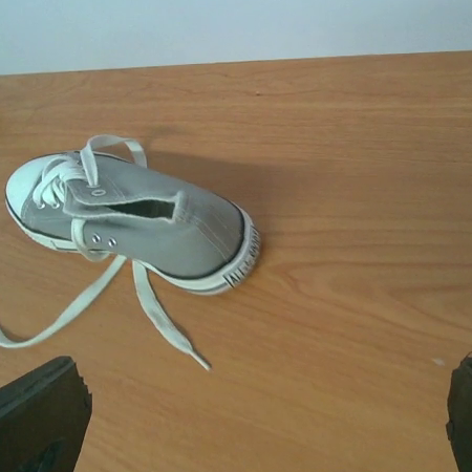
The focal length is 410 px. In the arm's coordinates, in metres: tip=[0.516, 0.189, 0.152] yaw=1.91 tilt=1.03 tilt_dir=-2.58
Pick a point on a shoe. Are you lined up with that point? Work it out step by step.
Shoe: at (90, 202)
Where the gripper would land, going straight down: (357, 434)
Error right in the image ≈ -0.145 m
Error up in the image ≈ 0.130 m
Image right, in the arm's axes = (cos(yaw), sin(yaw)) = (cos(1.91), sin(1.91)) = (-0.333, 0.943)
Image up, in the arm's axes = (-sin(yaw), cos(yaw)) = (-0.943, -0.333)
Move = error right × image right + error up × image up = -0.145 × (-0.333, 0.943) + 0.130 × (-0.943, -0.333) = (-0.074, -0.180) m
New position = tip + move = (0.516, 0.189) + (-0.074, -0.180) = (0.442, 0.009) m
Length of the move = √((-0.074)² + (-0.180)²) = 0.195 m
Lined up (within 0.02 m)? 0.195 ≥ 0.02, so no
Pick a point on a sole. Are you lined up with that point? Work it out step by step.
Sole: at (235, 271)
Where the gripper would land, going straight down: (357, 434)
Error right in the image ≈ -0.062 m
Error up in the image ≈ 0.090 m
Image right, in the arm's axes = (cos(yaw), sin(yaw)) = (cos(1.91), sin(1.91)) = (-0.333, 0.943)
Image up, in the arm's axes = (-sin(yaw), cos(yaw)) = (-0.943, -0.333)
Move = error right × image right + error up × image up = -0.062 × (-0.333, 0.943) + 0.090 × (-0.943, -0.333) = (-0.064, -0.088) m
New position = tip + move = (0.516, 0.189) + (-0.064, -0.088) = (0.452, 0.101) m
Length of the move = √((-0.064)² + (-0.088)²) = 0.109 m
Lined up (within 0.02 m)? 0.109 ≥ 0.02, so no
